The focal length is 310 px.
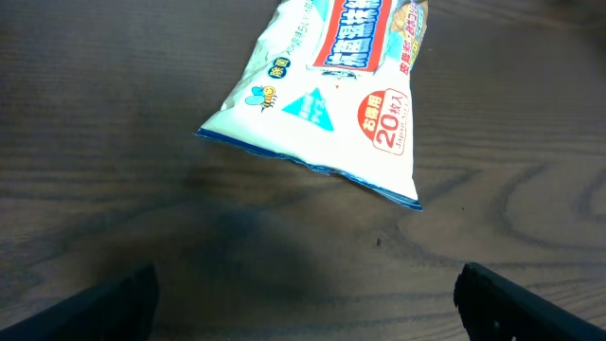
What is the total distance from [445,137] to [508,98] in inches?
4.11

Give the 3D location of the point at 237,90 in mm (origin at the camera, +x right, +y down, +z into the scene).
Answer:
(-41, -48, 185)

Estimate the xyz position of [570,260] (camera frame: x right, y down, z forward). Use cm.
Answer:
(20.3, 6.8, 23.2)

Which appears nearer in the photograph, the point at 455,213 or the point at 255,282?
the point at 255,282

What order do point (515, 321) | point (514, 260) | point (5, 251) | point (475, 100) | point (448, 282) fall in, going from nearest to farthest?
1. point (515, 321)
2. point (5, 251)
3. point (448, 282)
4. point (514, 260)
5. point (475, 100)

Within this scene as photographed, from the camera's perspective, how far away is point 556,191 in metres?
0.259

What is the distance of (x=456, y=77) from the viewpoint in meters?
0.286

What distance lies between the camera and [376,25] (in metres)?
0.206

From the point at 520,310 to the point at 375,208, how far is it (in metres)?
0.135

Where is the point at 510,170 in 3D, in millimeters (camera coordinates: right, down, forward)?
(172, 0, 254)

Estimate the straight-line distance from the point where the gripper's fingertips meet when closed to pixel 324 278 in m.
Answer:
0.084

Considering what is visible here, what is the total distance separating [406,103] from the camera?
19.4cm

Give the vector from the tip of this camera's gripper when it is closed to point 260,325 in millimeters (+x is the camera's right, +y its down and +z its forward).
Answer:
(-21, 44, 59)

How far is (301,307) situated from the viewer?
16.4 centimetres

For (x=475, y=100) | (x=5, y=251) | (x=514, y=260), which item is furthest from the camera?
(x=475, y=100)

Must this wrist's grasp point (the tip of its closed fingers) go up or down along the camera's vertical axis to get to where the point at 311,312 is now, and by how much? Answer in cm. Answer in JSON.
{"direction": "down", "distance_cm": 4.2}

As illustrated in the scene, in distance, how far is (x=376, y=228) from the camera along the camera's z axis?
19.7cm

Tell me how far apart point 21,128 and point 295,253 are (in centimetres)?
16.1

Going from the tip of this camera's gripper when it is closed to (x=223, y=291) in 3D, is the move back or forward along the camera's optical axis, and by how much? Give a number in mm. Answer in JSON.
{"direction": "forward", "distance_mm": 61}

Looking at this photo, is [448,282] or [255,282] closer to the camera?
[255,282]

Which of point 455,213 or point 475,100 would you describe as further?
point 475,100

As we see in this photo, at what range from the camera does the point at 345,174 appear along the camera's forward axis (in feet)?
0.621

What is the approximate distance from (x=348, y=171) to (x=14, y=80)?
195mm

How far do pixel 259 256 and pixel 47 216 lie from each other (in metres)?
0.105

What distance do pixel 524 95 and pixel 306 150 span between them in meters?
0.259

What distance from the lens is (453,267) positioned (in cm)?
20.1

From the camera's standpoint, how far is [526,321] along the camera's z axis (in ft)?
0.215
